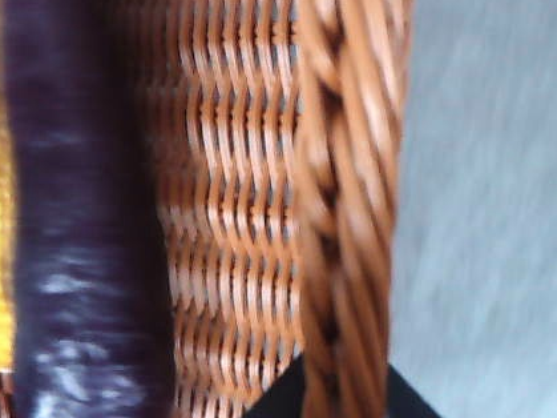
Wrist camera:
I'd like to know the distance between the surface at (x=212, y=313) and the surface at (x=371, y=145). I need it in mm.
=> About 114 mm
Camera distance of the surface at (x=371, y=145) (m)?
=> About 0.088 m
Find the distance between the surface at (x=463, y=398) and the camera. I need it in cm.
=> About 25.2 cm
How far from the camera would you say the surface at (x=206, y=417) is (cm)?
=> About 19.1 cm
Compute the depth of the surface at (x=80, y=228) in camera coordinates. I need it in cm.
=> About 17.1 cm
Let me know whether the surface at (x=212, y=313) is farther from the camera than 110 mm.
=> Yep
